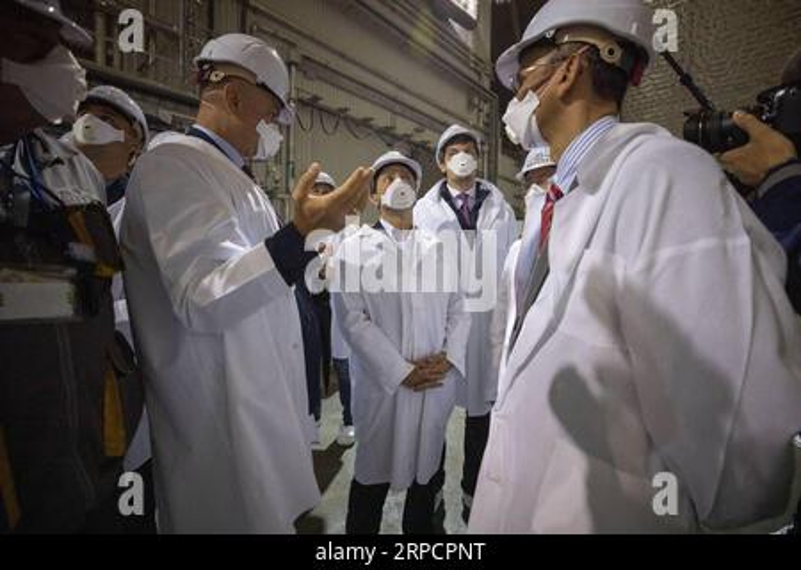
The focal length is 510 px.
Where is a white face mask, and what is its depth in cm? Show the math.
Position in the image: (524, 122)
Endpoints: (525, 95), (527, 148)
Span in pixels = √((527 − 525)² + (148 − 95)²) = 53 px
True span ≈ 11.8 cm
Depth = focal length × true span / span in pixels = 510 × 11.8 / 53 = 113.5 cm
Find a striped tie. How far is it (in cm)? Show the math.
Position in the image: (549, 212)
Endpoints: (540, 250), (554, 184)
Span in pixels = √((554 − 540)² + (250 − 184)²) = 67 px
True span ≈ 14.6 cm
Depth = focal length × true span / span in pixels = 510 × 14.6 / 67 = 111.1 cm
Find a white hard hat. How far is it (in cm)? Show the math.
Position in the image: (251, 63)
Endpoints: (214, 38), (294, 114)
Span in pixels = √((294 − 214)² + (114 − 38)²) = 110 px
True span ≈ 28.5 cm
Depth = focal length × true span / span in pixels = 510 × 28.5 / 110 = 132.1 cm
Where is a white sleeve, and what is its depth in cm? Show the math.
Position in the image: (200, 243)
Endpoints: (150, 154), (244, 317)
Span in pixels = √((244 − 150)² + (317 − 154)²) = 188 px
True span ≈ 40.7 cm
Depth = focal length × true span / span in pixels = 510 × 40.7 / 188 = 110.4 cm
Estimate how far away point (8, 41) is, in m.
0.99
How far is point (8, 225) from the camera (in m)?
1.00
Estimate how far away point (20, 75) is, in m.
1.00
